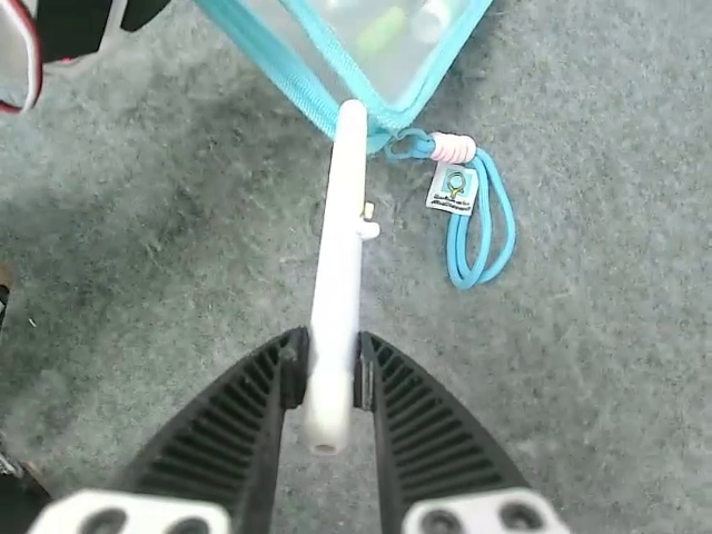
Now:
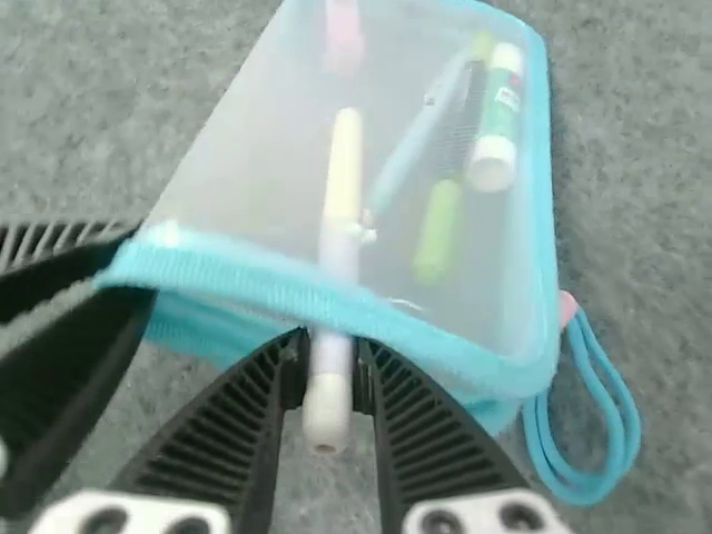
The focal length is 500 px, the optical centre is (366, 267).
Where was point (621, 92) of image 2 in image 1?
[576, 36]
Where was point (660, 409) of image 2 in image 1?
[545, 258]
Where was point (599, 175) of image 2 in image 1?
[546, 90]
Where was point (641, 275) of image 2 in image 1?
[556, 166]
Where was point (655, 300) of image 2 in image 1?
[561, 186]
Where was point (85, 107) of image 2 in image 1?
out of view
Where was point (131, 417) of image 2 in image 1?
[167, 169]
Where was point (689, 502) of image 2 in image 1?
[549, 321]
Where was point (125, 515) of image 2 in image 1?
on the gripper
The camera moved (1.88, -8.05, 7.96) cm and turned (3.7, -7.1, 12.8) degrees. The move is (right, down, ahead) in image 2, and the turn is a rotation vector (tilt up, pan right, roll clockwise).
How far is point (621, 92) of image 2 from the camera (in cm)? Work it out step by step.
Same point in image 1: (576, 36)
Lens distortion: small
Corrected for the turn = (576, 36) rotated by (-3.7, 7.1, -12.8) degrees = (589, 14)
Parallax in y = 14 - 92 = -78 px
Pixels from centre = 14 - 267 = -253 px
Depth = (focal length * move down - pixels from centre * move ahead) / parallax = (500 * (-8.05) - (-253) * 7.96) / (-78) = (-4025 - (-2013.88)) / (-78) = -2011.12 / (-78) = 25.8 cm
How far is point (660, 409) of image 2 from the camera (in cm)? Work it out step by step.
Same point in image 1: (545, 258)
Lens distortion: small
Corrected for the turn = (545, 258) rotated by (-3.7, 7.1, -12.8) degrees = (614, 242)
Parallax in y = 242 - 409 = -167 px
Pixels from centre = 242 - 267 = -25 px
Depth = (focal length * move down - pixels from centre * move ahead) / parallax = (500 * (-8.05) - (-25) * 7.96) / (-167) = (-4025 - (-199)) / (-167) = -3826 / (-167) = 22.9 cm
